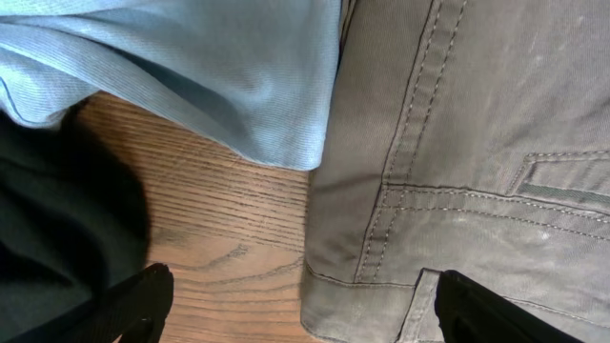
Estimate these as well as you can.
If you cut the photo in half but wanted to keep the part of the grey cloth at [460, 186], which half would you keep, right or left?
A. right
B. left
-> A
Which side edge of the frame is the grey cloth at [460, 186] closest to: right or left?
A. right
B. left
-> A
